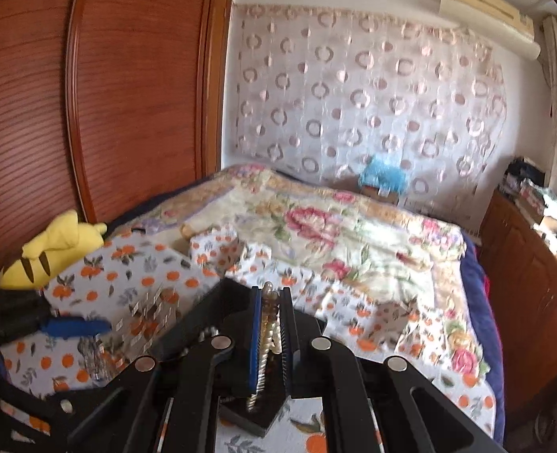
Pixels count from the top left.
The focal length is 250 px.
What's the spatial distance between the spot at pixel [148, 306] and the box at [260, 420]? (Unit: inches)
8.5 in
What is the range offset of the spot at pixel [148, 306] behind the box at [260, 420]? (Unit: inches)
5.3 in
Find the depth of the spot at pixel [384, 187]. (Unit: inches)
67.8 in
